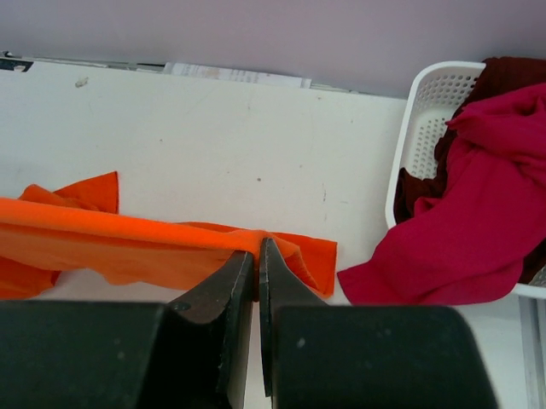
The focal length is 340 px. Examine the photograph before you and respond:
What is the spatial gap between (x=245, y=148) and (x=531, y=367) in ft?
1.66

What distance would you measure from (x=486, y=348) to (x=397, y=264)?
1.324ft

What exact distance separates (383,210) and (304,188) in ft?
0.42

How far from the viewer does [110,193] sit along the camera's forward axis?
0.57m

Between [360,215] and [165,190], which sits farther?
[165,190]

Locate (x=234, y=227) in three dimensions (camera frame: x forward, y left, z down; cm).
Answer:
(52.3, 6.1, 2.9)

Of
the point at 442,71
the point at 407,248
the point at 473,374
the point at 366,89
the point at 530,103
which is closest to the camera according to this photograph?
the point at 473,374

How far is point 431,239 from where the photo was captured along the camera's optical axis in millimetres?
393

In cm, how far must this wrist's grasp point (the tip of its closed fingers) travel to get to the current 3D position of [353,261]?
35.8

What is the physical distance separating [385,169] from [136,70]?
577 mm

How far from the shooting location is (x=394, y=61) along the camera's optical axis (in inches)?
22.99

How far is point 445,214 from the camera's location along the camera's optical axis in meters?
0.43

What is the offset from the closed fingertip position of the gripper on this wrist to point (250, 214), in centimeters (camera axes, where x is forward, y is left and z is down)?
(38.2, 3.0, -0.9)

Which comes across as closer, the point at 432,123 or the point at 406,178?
the point at 406,178

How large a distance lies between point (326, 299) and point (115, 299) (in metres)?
0.49

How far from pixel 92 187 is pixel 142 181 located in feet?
0.29

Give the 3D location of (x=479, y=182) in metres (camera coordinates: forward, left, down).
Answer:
(0.437, -0.272, -0.035)

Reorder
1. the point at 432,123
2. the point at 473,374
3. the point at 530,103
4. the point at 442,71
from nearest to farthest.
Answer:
the point at 473,374
the point at 530,103
the point at 442,71
the point at 432,123

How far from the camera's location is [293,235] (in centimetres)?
50.3

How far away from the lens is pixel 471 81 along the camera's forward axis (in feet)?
1.74

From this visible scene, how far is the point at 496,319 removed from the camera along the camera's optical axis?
0.42 metres

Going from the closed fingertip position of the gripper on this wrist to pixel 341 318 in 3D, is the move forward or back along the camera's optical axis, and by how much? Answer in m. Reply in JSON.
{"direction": "back", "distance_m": 0.116}

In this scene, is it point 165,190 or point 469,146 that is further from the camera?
point 165,190

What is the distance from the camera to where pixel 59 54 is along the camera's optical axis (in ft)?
2.54

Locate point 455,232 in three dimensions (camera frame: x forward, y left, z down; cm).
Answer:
(40.1, -22.0, 2.7)

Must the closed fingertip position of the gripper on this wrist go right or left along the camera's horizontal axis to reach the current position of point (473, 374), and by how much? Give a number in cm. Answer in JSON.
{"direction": "right", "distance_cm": 2.4}

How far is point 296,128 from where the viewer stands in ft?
1.97
